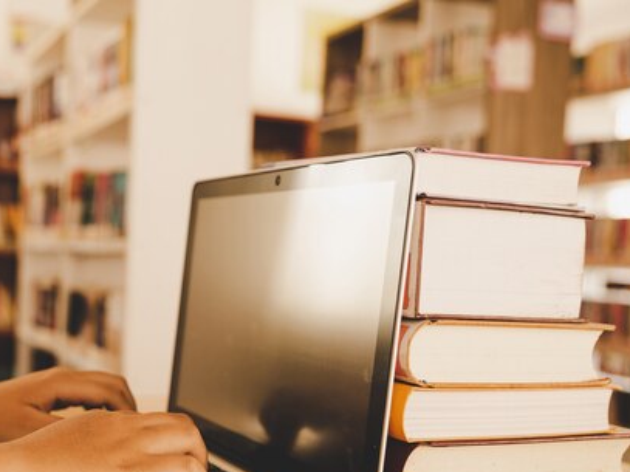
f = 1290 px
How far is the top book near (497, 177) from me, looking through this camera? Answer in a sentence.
Along the camera's viewing axis, the top book near (497, 177) is 0.747 metres out.
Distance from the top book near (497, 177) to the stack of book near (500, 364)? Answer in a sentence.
The segment joining the stack of book near (500, 364) and the top book near (497, 177) has a length of 0.108 metres.
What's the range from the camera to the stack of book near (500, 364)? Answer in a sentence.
The distance from the camera to the stack of book near (500, 364) comes out to 0.744 metres.
